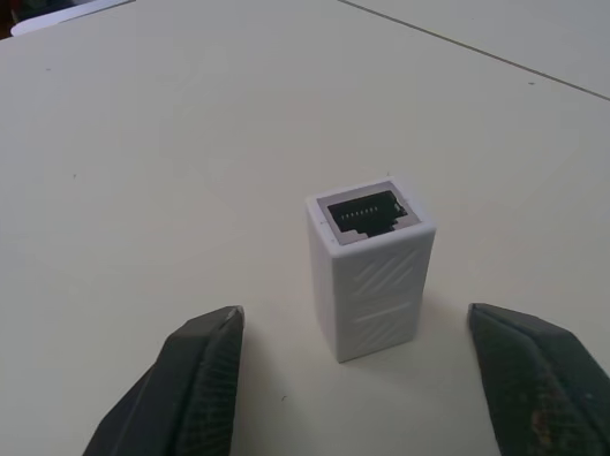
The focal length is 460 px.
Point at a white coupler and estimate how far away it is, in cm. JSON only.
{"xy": [369, 278], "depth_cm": 8.7}
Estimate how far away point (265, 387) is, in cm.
9.8
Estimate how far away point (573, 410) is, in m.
0.061
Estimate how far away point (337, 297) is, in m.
0.087
